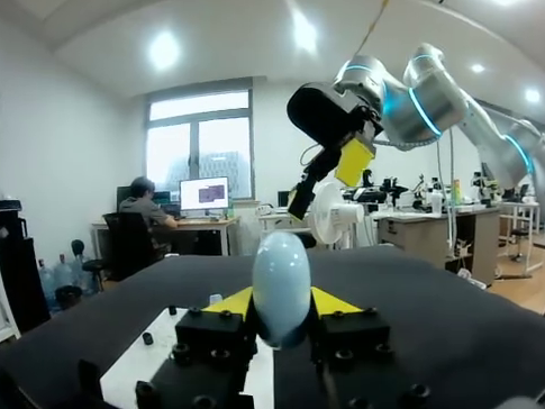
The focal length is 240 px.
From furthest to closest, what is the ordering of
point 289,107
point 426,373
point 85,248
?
1. point 85,248
2. point 289,107
3. point 426,373

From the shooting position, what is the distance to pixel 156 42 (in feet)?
5.566

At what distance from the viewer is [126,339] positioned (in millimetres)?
210

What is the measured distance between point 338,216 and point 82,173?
254.7 cm

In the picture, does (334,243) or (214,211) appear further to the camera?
(214,211)

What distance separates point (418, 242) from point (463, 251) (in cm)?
48.3

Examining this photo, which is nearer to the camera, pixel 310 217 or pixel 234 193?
pixel 310 217

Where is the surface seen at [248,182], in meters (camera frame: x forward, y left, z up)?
(2.919, 0.293, 0.271)

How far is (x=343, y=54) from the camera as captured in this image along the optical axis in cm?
218.8

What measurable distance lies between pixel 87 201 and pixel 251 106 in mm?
2298

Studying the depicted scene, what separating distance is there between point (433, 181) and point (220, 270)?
2125mm

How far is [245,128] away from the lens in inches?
115.10

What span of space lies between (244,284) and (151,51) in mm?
2509

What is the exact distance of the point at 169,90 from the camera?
2.831 metres

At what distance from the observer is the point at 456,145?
2.492 meters

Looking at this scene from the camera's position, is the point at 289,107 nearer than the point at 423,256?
Yes

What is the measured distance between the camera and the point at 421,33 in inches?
60.72

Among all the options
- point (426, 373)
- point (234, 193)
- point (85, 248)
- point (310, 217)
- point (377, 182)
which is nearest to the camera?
point (426, 373)

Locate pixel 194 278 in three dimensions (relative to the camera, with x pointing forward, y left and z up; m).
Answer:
(0.467, 0.165, -0.156)

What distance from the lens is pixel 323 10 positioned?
4.942 ft

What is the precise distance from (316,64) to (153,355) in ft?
9.655

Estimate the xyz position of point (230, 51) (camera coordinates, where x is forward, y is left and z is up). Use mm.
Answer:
(2084, 453, 1608)

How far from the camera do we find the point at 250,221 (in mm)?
2729
